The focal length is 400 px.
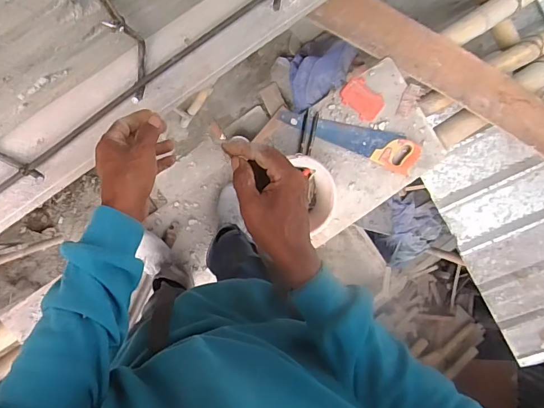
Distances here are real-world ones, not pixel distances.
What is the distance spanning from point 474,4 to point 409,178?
0.633 metres

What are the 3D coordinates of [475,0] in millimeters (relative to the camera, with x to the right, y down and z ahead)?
(682, -685, 1397)

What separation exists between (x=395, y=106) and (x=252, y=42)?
888mm

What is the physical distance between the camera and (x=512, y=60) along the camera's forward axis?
1334 mm

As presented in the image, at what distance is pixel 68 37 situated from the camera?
0.357 m

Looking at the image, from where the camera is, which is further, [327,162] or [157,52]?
[327,162]

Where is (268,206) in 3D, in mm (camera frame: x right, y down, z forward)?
(-4, 2, 385)

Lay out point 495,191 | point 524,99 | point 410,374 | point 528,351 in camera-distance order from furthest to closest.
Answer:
point 528,351 → point 495,191 → point 524,99 → point 410,374

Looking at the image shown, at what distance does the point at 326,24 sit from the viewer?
129.0 centimetres

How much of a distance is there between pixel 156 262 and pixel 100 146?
83.6cm

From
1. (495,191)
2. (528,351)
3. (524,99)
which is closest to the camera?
(524,99)

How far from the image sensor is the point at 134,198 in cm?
39.3

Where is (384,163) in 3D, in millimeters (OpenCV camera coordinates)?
(362, -132, 1329)

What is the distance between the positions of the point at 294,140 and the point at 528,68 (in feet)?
2.677

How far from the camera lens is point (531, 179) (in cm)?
170.8

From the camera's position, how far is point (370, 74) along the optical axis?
1292mm

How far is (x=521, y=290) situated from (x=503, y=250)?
23.0cm

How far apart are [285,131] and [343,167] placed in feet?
0.729

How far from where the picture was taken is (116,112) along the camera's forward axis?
494 millimetres

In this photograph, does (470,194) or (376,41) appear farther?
(470,194)

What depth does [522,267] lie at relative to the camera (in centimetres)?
190.5

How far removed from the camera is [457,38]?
1302mm

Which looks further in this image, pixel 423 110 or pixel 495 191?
pixel 495 191
